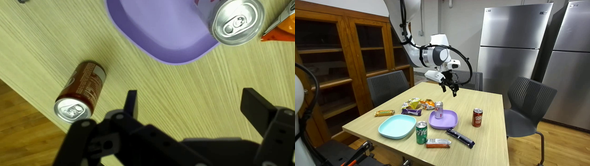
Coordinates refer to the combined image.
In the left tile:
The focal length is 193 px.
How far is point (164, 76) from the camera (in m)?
0.373
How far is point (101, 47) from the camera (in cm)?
34.0
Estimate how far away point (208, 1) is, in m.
0.221
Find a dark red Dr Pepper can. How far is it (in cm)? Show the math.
Position in the image: (84, 85)
Opposite edges: (65, 121), (100, 64)
Span in pixels = √((100 - 65)² + (121 - 64)²) = 67 px
Physical span ≈ 11.2 cm
Distance from the camera = focal length · physical span / span in pixels = 193 · 11.2 / 67 = 32.3 cm
